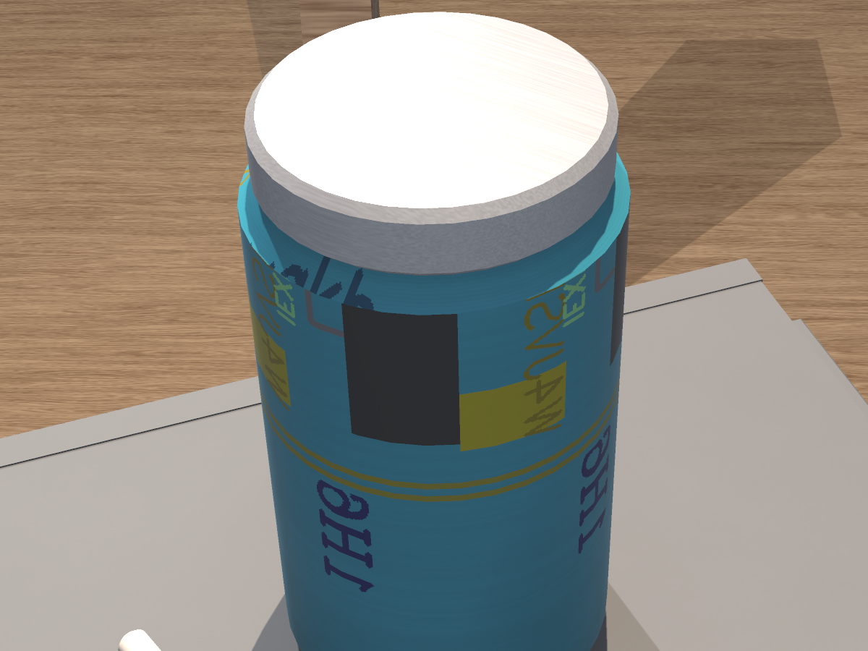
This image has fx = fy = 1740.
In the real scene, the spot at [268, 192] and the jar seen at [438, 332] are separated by 4.0 centimeters, point to point.
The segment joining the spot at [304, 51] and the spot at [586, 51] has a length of 279.3 centimeters.
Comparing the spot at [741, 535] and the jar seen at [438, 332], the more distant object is the spot at [741, 535].
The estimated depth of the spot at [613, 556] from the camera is 43.3 centimeters.
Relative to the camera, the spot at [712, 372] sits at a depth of 48.4 centimeters.
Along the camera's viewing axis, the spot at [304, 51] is 34.3 centimeters out.
